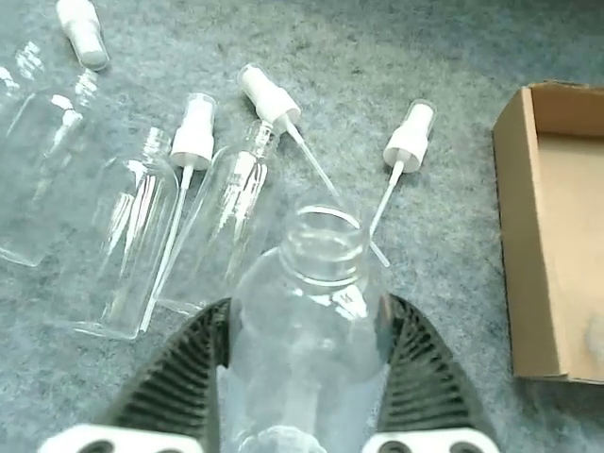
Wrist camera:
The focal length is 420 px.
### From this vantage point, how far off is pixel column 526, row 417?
21.6 centimetres.

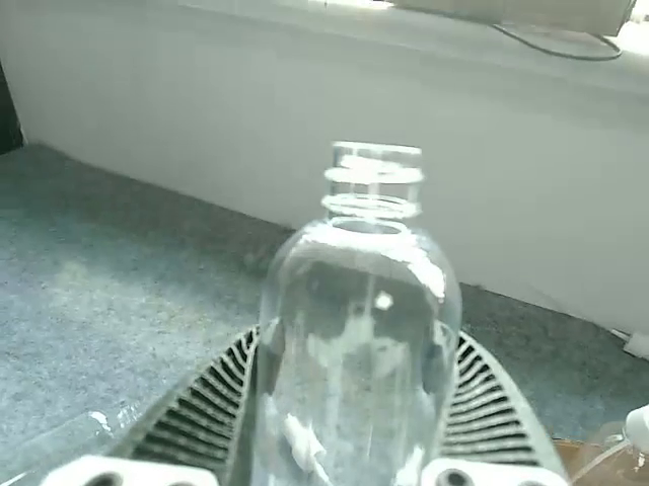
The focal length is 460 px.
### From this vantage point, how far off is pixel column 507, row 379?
9.8 centimetres.

